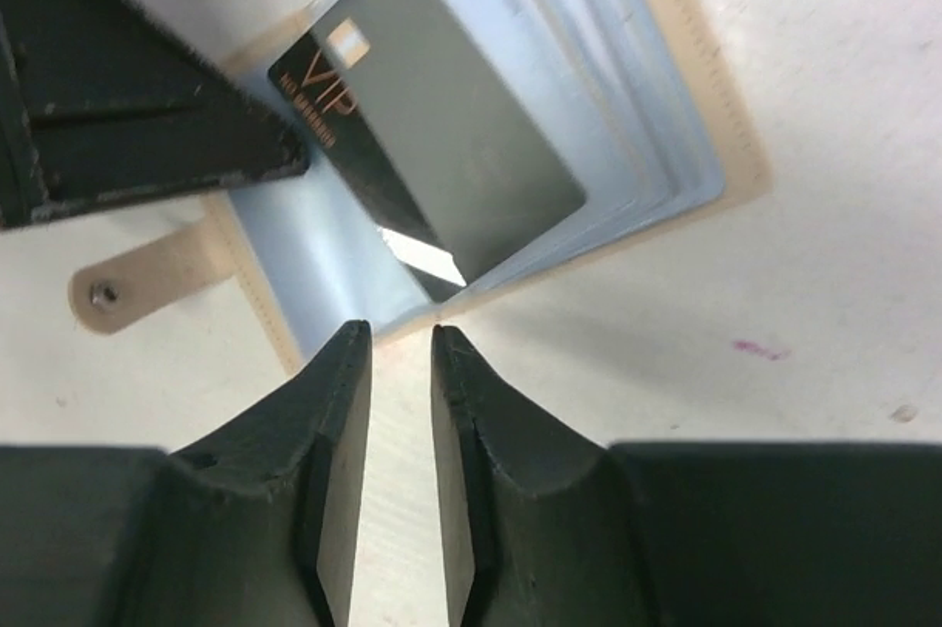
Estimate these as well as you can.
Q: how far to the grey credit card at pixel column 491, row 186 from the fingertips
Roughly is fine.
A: Approximately 0.06 metres.
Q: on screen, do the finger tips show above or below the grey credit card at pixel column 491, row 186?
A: Below.
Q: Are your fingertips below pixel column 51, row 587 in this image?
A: No.
